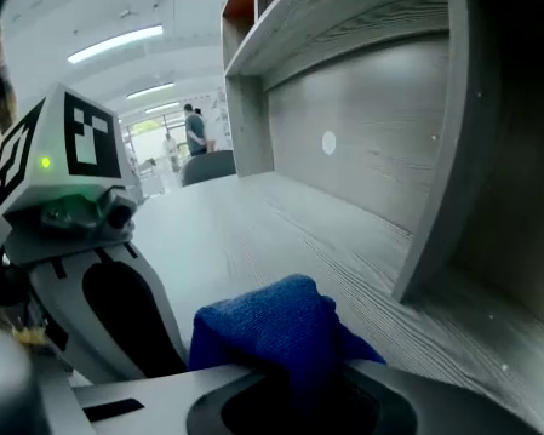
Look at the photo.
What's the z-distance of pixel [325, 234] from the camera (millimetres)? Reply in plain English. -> The camera sees pixel [325, 234] at a depth of 250 mm.
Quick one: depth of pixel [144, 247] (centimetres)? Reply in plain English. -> Relative to the camera, pixel [144, 247] sits at a depth of 30.0 cm.
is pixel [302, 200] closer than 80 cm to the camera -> yes
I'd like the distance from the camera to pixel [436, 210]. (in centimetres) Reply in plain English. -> In this image, the depth of pixel [436, 210] is roughly 8.6 cm.
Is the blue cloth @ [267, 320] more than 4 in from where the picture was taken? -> no
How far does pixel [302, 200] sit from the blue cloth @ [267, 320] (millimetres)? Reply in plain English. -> Taking depth into account, the blue cloth @ [267, 320] and pixel [302, 200] are 322 mm apart.
